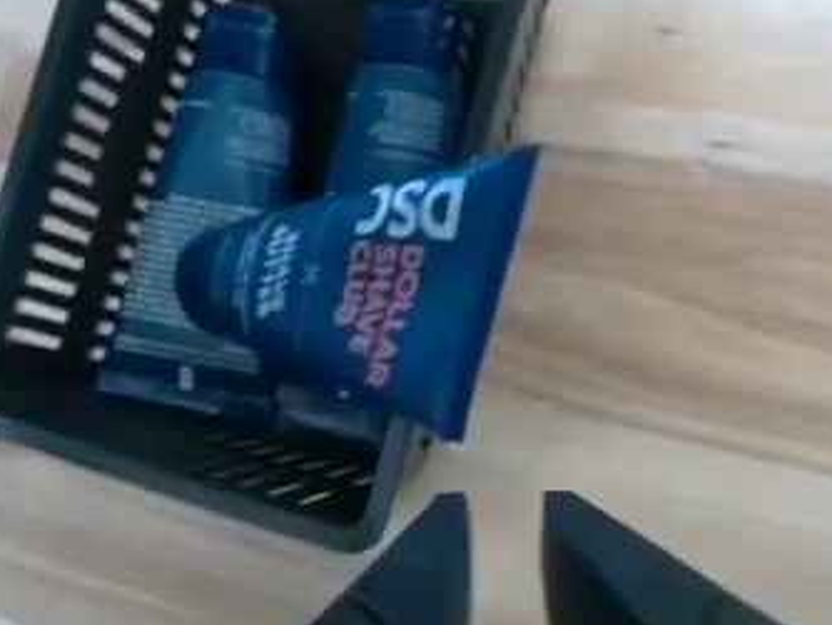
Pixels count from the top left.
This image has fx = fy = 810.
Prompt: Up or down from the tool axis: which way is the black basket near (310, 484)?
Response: down

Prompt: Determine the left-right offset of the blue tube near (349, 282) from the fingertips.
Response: 2.6 cm left

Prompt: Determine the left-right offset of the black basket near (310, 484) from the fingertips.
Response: 3.7 cm left

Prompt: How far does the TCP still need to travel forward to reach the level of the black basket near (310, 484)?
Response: 5.1 cm

